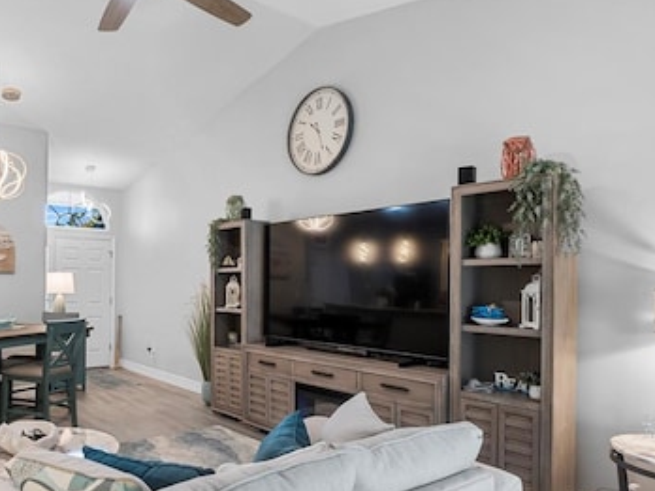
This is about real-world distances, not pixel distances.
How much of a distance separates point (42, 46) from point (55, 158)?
2.28 m

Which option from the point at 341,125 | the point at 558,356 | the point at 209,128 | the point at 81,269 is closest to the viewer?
the point at 558,356

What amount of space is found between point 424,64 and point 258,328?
8.25 ft

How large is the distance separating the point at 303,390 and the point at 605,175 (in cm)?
244

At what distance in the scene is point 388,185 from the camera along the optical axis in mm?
4335

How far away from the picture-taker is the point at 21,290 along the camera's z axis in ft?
17.1

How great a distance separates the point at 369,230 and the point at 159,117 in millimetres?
2964

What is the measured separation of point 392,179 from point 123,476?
3487 millimetres

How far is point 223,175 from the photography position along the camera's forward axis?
5681 millimetres

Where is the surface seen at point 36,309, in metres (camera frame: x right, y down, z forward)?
(-3.20, 0.70, 5.33)

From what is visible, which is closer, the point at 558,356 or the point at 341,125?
the point at 558,356

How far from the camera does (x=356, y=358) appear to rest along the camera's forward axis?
4.14 m

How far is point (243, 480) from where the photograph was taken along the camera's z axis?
1159 millimetres

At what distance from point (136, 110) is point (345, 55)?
2304 millimetres

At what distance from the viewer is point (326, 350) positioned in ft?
14.5

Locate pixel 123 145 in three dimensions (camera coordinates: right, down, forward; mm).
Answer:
(-2472, -1203, 6137)

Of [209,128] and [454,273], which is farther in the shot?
[209,128]

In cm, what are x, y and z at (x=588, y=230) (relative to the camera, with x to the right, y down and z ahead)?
(144, -7, 344)

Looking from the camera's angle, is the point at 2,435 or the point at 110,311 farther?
the point at 110,311

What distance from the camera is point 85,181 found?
22.8 ft

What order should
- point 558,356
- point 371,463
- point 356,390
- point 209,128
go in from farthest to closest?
point 209,128
point 356,390
point 558,356
point 371,463

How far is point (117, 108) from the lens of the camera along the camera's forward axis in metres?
5.36

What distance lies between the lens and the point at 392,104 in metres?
4.35
